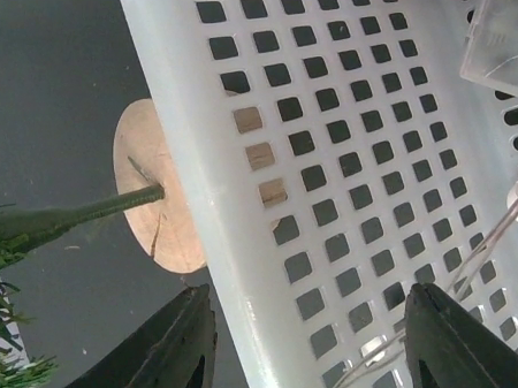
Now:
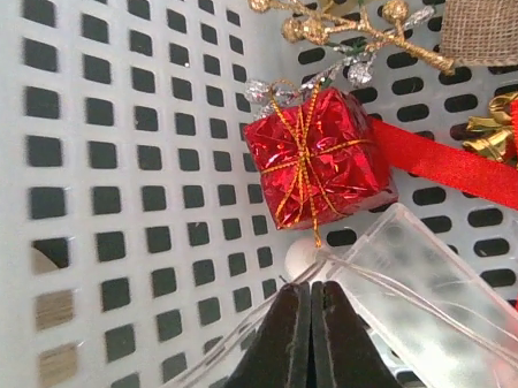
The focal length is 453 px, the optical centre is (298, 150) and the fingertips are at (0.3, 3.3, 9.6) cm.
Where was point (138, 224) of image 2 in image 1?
out of view
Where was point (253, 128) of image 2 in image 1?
out of view
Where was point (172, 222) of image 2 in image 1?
out of view
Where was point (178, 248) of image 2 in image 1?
[311, 10]
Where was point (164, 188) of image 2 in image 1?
out of view
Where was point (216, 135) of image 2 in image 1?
out of view
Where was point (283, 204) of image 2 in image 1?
out of view
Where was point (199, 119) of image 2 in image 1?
out of view
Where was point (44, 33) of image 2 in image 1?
out of view
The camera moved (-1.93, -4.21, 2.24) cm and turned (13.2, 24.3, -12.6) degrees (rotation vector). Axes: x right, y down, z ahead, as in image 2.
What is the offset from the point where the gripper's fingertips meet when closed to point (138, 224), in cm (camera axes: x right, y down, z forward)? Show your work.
Same point in image 1: out of view, so can't triangulate
Estimated depth: about 11.0 cm
Right of the camera = (x - centre x) * depth / focal length = (138 - 298) * 11.0 / 453 = -3.9 cm
Down from the camera = (y - centre y) * depth / focal length = (224 - 150) * 11.0 / 453 = 1.8 cm
Offset = (right, down, depth) - fingertips = (-3.9, 1.8, 11.0) - (0.3, 3.3, 9.6) = (-4.2, -1.5, 1.4) cm
Would the fingertips close on that exact spot? no
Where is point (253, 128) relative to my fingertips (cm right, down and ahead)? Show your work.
Same point in image 1: out of view, so can't triangulate
Estimated depth: about 13.6 cm
Right of the camera = (x - centre x) * depth / focal length = (253 - 298) * 13.6 / 453 = -1.4 cm
Down from the camera = (y - centre y) * depth / focal length = (128 - 150) * 13.6 / 453 = -0.7 cm
Offset = (right, down, depth) - fingertips = (-1.4, -0.7, 13.6) - (0.3, 3.3, 9.6) = (-1.7, -4.0, 4.0) cm
Would the fingertips close on that exact spot? no
